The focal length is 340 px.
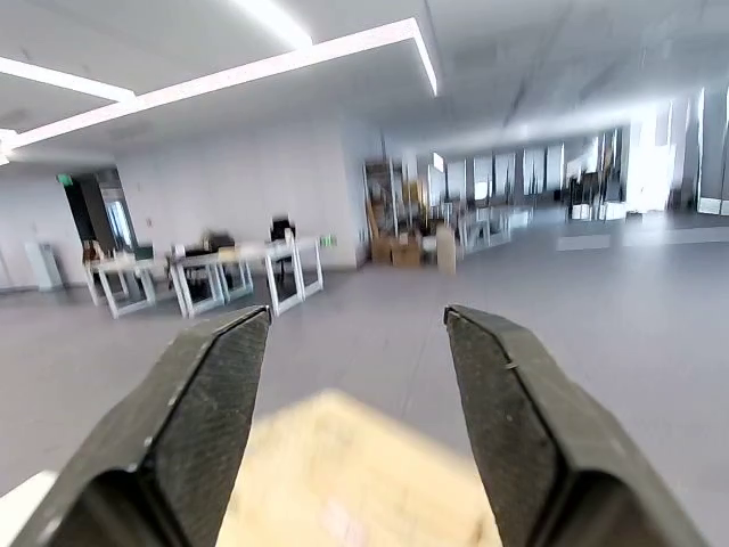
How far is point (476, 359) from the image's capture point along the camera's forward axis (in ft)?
0.259

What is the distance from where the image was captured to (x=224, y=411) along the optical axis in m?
0.073

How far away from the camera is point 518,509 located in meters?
0.064

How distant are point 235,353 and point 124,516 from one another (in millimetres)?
33

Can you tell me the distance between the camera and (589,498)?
52 millimetres

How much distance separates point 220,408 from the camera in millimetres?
71

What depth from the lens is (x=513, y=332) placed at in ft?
0.240

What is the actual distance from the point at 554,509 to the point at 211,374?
2.53 inches

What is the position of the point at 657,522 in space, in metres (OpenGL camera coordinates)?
(0.039, -0.030, -0.045)

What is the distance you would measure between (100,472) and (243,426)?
29 millimetres

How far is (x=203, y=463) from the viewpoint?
6.6cm

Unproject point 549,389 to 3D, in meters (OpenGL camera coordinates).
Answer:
(0.033, -0.016, -0.061)

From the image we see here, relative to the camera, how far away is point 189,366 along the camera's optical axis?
0.065 metres

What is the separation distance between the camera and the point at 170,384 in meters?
0.063

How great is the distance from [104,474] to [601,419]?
0.084 m

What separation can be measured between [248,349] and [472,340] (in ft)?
0.177

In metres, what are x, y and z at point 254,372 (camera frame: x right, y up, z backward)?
(-0.028, -0.020, -0.091)
